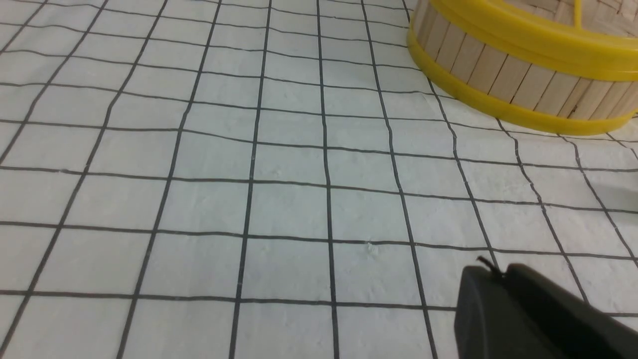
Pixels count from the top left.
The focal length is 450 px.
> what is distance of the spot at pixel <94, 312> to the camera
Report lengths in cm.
I'd estimate 21 cm.
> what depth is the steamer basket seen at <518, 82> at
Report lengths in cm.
Close to 35 cm.
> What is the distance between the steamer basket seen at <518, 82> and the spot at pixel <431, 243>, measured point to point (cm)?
17 cm
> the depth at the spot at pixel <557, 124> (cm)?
The spot at pixel <557, 124> sits about 37 cm away.
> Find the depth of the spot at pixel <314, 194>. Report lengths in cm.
28 cm.
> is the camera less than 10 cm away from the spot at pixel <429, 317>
no
